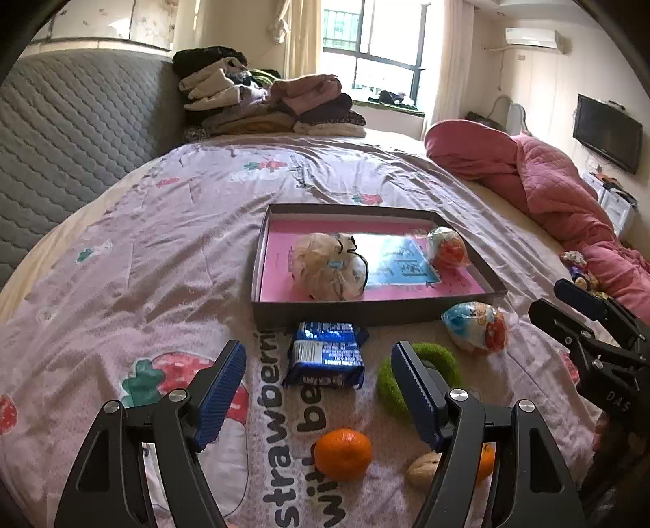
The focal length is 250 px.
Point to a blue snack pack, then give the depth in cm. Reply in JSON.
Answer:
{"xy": [327, 360], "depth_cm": 18.7}

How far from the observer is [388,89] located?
2.684 meters

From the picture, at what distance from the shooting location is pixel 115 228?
1.117 ft

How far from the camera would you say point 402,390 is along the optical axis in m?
0.096

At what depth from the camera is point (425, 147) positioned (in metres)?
0.894

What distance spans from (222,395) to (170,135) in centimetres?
130.1

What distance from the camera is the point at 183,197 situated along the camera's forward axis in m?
0.449

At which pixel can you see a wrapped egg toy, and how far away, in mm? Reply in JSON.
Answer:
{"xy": [447, 248], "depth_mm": 306}

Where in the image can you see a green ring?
(443, 362)

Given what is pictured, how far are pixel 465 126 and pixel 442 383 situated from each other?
3.398ft

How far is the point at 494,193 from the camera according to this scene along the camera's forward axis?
2.363ft

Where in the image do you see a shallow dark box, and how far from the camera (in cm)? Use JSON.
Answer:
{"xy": [366, 311], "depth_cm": 23.1}

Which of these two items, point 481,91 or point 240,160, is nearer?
point 240,160

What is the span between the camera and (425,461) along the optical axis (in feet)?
0.430

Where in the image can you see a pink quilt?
[549, 183]

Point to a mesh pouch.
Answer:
(329, 268)

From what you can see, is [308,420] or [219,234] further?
[219,234]

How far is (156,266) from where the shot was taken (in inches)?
11.04

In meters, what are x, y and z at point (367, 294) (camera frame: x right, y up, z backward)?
(0.052, -0.017, -0.278)

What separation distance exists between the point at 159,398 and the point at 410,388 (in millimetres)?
190

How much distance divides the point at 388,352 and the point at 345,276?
0.088 meters

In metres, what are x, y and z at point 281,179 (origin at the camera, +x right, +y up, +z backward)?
(-0.091, 0.229, -0.543)

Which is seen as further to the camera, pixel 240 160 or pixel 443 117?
pixel 443 117
